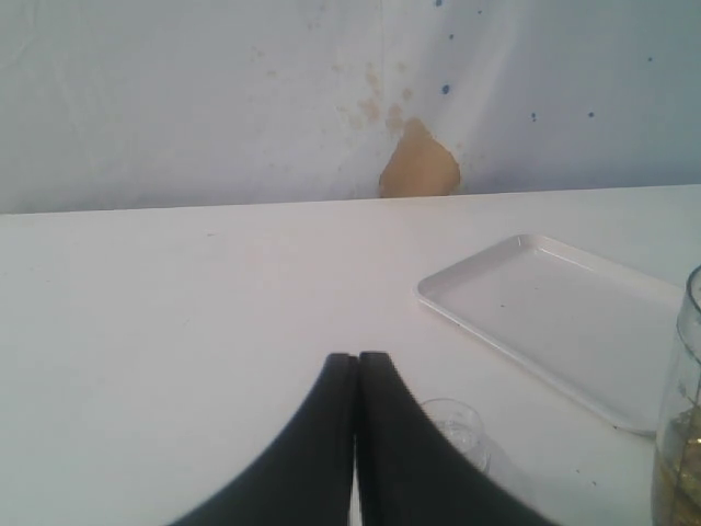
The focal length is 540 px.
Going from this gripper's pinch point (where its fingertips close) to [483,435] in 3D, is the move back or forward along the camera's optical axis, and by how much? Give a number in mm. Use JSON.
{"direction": "forward", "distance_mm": 221}

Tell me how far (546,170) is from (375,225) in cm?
25.9

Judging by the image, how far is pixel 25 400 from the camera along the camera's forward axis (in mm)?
406

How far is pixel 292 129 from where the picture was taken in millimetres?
724

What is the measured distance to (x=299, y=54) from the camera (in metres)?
0.68

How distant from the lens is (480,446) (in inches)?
13.05

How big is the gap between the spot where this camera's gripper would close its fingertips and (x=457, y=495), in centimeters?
5.5

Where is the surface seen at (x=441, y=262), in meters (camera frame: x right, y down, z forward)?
(0.096, 0.024, 0.555)

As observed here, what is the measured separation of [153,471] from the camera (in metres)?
0.34

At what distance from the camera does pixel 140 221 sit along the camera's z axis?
708mm

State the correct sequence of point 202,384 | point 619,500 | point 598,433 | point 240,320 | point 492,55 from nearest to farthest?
point 619,500 → point 598,433 → point 202,384 → point 240,320 → point 492,55

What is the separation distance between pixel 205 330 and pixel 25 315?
0.19 m

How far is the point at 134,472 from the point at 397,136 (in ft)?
1.69

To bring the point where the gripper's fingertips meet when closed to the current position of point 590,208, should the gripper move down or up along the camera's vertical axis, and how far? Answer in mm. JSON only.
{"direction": "up", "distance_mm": 68}

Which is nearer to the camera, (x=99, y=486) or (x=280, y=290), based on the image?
(x=99, y=486)

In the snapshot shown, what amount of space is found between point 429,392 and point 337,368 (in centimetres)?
29.7

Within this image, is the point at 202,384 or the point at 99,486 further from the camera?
the point at 202,384

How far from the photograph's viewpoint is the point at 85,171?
2.447 feet

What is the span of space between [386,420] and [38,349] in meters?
0.47

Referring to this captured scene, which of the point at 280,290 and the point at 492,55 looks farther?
the point at 492,55

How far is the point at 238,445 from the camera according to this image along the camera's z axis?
35.2cm

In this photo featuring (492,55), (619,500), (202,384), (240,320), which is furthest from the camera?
(492,55)

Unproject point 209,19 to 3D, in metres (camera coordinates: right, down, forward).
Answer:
(-0.166, -0.263, 0.650)

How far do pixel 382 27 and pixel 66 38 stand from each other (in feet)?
1.26

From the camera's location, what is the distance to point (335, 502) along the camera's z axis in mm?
64

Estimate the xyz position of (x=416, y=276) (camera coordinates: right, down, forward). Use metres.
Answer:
(0.067, 0.038, 0.533)

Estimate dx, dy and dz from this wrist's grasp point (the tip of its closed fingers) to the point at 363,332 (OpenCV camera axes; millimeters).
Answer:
(11, 47, 335)
